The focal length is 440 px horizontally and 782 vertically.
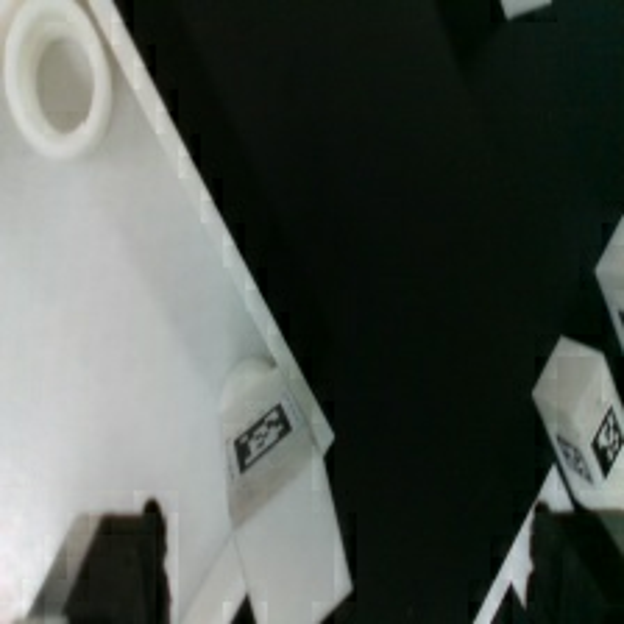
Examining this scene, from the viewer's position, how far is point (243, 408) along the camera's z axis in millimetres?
195

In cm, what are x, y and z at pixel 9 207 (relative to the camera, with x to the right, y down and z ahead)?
(-12.9, -2.4, 18.5)

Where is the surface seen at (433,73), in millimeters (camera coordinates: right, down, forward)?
(64, -72, 243)

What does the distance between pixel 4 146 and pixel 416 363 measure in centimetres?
21.0

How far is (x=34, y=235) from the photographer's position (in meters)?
0.189

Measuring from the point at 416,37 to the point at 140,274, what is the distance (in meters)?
0.157

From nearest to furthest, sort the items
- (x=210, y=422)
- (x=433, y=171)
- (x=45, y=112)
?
(x=45, y=112) → (x=210, y=422) → (x=433, y=171)

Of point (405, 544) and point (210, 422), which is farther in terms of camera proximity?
point (405, 544)

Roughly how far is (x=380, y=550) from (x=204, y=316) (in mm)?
130

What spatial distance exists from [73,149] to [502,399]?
247 millimetres

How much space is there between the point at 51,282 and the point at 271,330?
96mm

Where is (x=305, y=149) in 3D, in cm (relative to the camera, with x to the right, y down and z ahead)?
(-0.6, -4.5, 22.4)

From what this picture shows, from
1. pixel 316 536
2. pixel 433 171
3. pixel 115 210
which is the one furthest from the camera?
pixel 433 171

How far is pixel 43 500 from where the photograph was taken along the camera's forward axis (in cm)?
19.9

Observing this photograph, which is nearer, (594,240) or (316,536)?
(316,536)

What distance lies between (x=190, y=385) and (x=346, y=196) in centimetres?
9.7

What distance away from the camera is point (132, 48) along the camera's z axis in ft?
0.573

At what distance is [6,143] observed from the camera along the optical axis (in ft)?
0.598

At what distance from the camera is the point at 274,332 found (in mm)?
204

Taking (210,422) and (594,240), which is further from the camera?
(594,240)

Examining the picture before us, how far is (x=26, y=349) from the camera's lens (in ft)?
0.630

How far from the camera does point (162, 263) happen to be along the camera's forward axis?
20.6 centimetres

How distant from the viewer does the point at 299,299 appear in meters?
0.231
